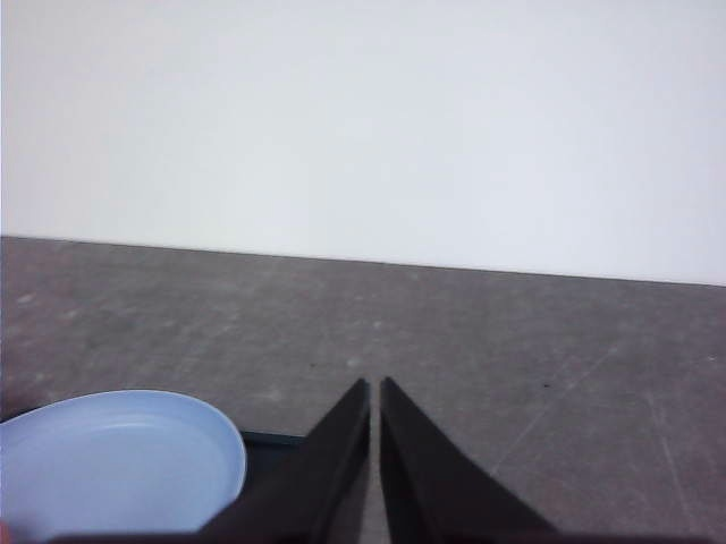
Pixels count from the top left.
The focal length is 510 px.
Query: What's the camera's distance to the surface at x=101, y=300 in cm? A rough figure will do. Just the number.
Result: 61
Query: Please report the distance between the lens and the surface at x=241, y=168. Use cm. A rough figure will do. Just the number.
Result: 73
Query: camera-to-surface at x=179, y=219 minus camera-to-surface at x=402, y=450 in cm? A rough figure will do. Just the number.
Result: 68
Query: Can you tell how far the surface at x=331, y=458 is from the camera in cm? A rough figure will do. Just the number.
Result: 8
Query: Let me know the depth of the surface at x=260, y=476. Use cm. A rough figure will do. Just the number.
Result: 37
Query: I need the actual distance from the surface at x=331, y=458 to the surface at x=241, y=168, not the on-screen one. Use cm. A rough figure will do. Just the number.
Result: 70
